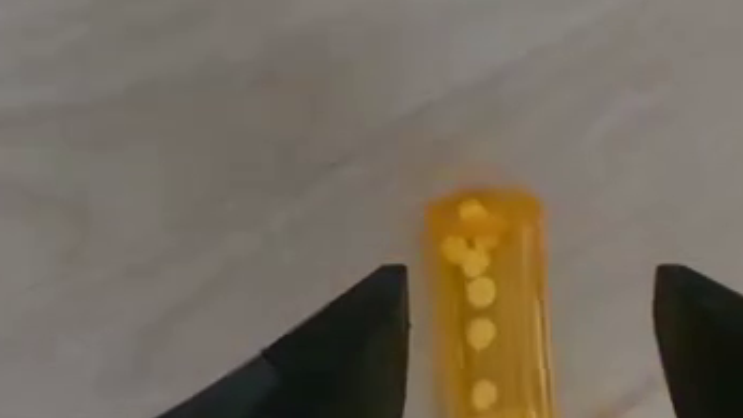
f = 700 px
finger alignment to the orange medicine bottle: left 0.6 centimetres, down 2.3 centimetres
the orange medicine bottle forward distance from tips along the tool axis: 2.1 centimetres
